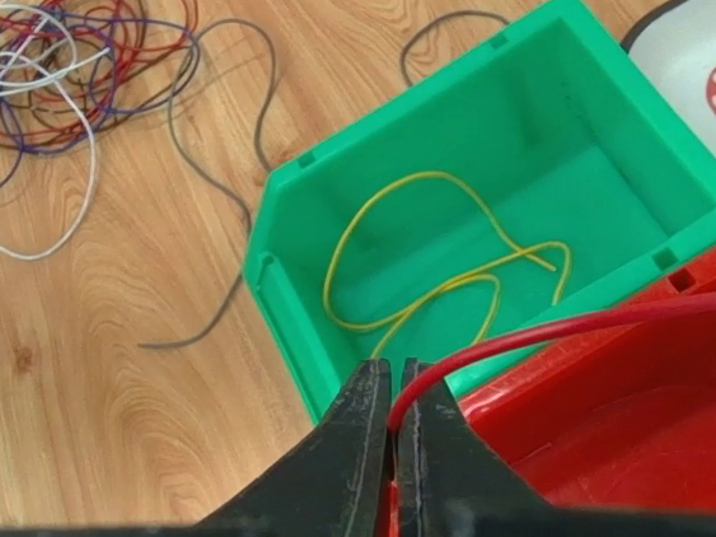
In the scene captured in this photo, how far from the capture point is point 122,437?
1.318ft

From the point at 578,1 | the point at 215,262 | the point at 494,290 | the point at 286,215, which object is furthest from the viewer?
the point at 215,262

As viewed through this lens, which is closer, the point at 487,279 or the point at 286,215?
the point at 286,215

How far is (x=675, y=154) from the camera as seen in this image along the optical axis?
28.0 cm

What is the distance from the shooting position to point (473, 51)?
323mm

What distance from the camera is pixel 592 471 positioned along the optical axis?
321 mm

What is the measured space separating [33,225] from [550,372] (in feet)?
1.077

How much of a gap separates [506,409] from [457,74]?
0.133 m

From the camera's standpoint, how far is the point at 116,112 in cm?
47.8

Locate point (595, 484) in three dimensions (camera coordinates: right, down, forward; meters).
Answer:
(0.095, 0.086, 0.319)

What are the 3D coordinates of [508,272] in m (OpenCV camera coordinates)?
(0.068, 0.002, 0.367)

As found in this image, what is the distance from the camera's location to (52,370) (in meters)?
0.431

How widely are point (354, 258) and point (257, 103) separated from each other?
12.3 centimetres

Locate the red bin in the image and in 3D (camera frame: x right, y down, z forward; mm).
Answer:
[660,443], at (120, 69, 317)

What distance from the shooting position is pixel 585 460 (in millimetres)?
324

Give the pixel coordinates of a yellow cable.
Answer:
(450, 244)

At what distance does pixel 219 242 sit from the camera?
0.427 metres

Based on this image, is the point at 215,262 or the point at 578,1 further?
the point at 215,262

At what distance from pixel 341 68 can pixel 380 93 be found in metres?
0.031
